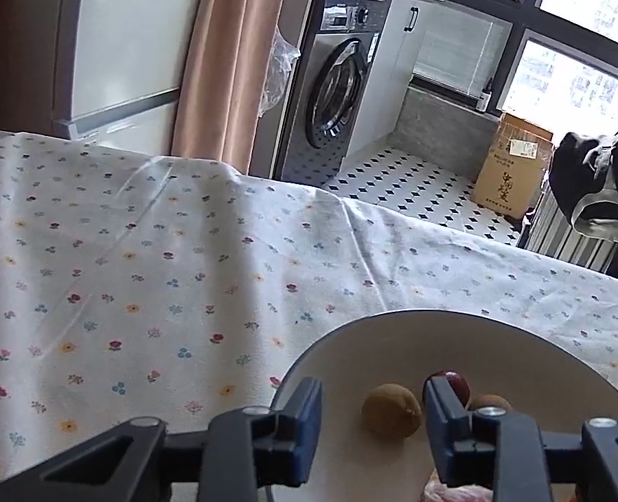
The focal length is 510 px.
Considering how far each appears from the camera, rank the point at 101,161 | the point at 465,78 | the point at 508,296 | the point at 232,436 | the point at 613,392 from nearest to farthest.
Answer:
the point at 232,436 → the point at 613,392 → the point at 508,296 → the point at 101,161 → the point at 465,78

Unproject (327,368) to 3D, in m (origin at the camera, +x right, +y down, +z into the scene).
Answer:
(0.008, 0.053, 0.229)

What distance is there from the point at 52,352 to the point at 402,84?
8.277 feet

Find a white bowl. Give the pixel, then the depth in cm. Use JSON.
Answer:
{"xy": [382, 336], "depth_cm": 25.2}

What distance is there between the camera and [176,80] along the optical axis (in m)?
1.083

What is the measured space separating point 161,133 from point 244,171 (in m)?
0.310

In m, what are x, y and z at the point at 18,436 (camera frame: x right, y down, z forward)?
(-0.128, 0.077, 0.185)

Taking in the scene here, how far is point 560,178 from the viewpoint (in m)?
1.076

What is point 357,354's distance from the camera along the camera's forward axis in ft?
0.794

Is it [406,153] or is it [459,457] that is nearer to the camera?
[459,457]

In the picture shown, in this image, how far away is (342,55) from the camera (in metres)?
1.693

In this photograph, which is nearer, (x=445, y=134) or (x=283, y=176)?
(x=283, y=176)

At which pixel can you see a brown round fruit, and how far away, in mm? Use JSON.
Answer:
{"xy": [392, 409], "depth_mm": 233}

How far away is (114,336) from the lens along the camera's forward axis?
259 mm

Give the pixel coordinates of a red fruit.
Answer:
(447, 382)

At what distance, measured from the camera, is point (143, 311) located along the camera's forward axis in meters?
0.280

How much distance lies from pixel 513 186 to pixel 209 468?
94.94 inches

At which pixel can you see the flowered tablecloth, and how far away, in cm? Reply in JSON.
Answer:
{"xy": [107, 291], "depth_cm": 28.7}

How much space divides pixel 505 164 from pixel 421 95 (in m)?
0.655

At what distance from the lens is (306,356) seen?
223mm

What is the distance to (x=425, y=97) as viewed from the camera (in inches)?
103.47
